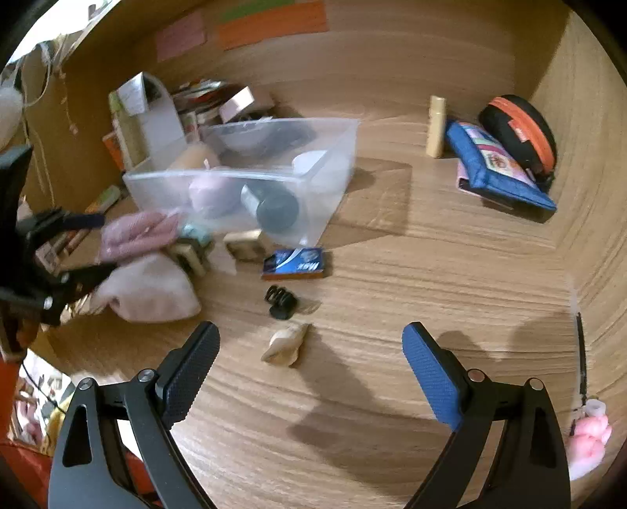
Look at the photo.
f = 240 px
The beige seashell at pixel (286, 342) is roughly 0.017 meters across.
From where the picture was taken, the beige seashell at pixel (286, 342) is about 0.135 meters away.
